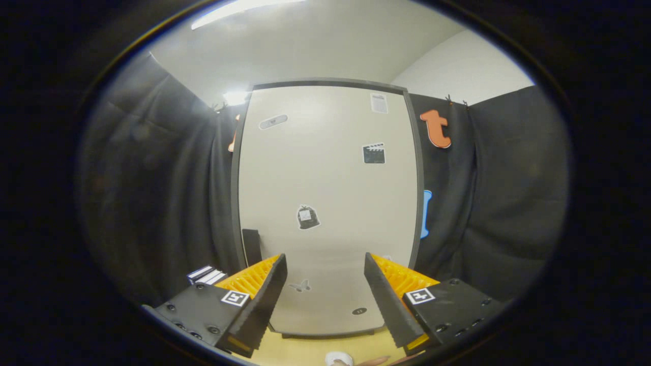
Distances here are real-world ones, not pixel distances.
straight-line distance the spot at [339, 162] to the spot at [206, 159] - 0.952 m.
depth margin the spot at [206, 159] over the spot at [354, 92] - 0.511 m.
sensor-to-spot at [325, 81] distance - 0.296 m.
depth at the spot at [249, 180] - 0.279 m.
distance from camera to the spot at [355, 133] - 0.299 m.
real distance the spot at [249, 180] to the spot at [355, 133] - 0.221 m.
